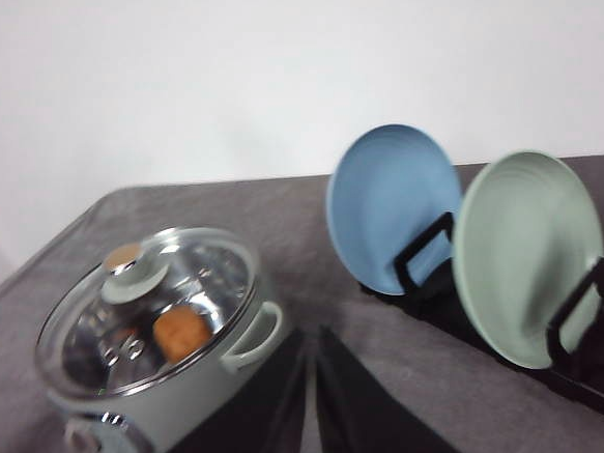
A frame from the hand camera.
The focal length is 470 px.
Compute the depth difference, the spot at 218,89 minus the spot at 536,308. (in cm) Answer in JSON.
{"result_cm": 42.2}
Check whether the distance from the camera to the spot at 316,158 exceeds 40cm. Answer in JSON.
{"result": true}
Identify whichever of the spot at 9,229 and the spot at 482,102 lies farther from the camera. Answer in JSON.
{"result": "spot at 9,229"}
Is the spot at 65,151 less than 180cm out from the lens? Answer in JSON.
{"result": true}
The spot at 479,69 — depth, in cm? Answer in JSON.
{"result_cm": 69.3}
